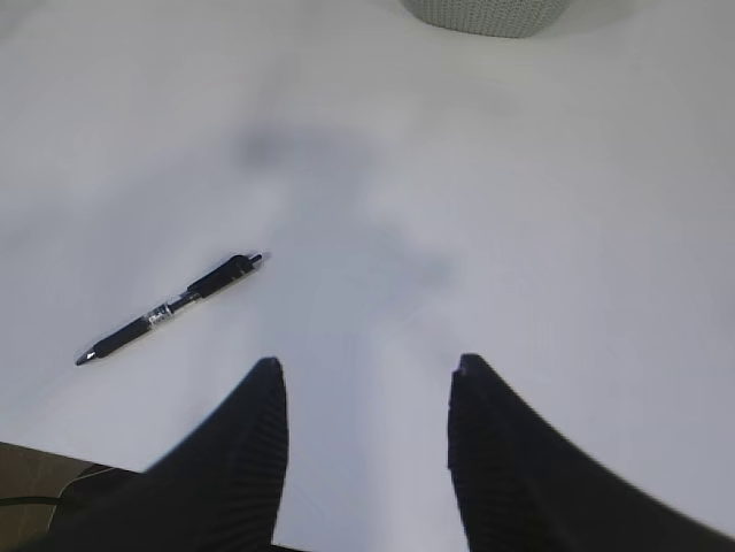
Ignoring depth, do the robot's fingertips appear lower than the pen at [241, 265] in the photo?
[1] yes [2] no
1
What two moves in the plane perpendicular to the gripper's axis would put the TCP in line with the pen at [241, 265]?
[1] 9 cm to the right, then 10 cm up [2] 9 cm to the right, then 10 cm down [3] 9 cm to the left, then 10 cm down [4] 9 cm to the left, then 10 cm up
3
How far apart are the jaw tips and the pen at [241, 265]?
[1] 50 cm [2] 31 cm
2
